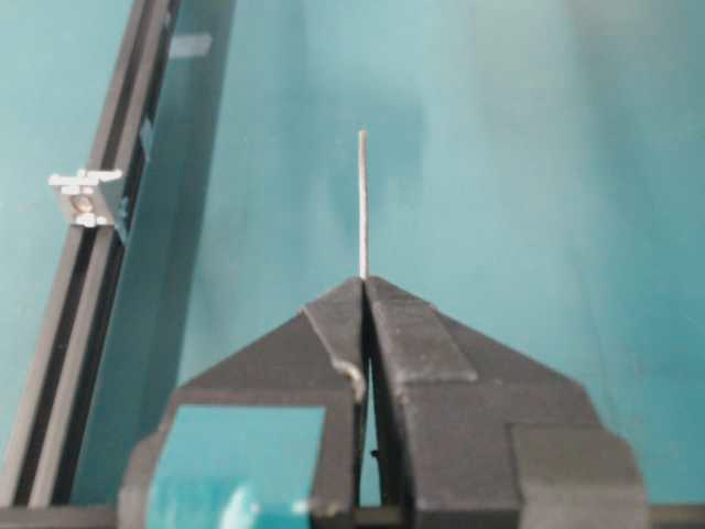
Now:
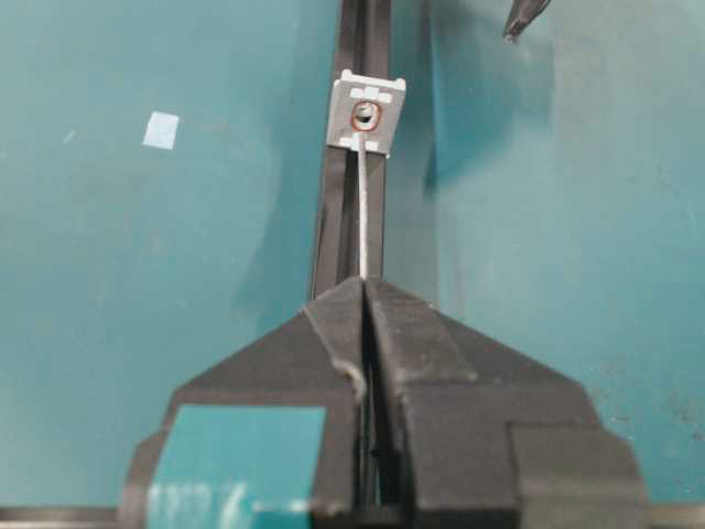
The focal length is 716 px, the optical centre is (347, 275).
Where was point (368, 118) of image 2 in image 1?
[86, 205]
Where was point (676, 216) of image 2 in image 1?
[405, 228]
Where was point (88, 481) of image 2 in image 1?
out of view
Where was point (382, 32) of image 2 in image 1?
[135, 119]
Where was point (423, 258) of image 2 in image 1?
[177, 293]
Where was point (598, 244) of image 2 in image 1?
[328, 262]
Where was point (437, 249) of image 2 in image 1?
[190, 284]
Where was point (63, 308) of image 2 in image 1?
out of view
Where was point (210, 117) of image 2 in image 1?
[23, 199]
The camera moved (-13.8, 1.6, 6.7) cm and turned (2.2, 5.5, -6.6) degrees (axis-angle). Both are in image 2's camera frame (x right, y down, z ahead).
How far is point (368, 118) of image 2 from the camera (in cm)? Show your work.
Same point in image 1: (86, 205)
Lens distortion: small
With the camera's turn undone = (86, 205) rotated by (-2.2, -5.5, 6.6) degrees = (15, 196)
Disparity in x = 15 - 368 = -353 px
Pixels from centre = 15 - 347 = -332 px
Depth = (focal length * move right - pixels from centre * move ahead) / disparity = (716 * (-13.8) - (-332) * 6.7) / (-353) = (-9880.8 - (-2224.4)) / (-353) = -7656.4 / (-353) = 21.7 cm
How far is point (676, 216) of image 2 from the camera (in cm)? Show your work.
Same point in image 1: (405, 228)
Lens distortion: small
With the camera's turn undone = (405, 228) rotated by (-2.2, -5.5, 6.6) degrees = (340, 259)
Disparity in x = 340 - 676 = -336 px
Pixels from centre = 340 - 347 = -7 px
Depth = (focal length * move right - pixels from centre * move ahead) / disparity = (716 * (-13.8) - (-7) * 6.7) / (-336) = (-9880.8 - (-46.9)) / (-336) = -9833.9 / (-336) = 29.3 cm
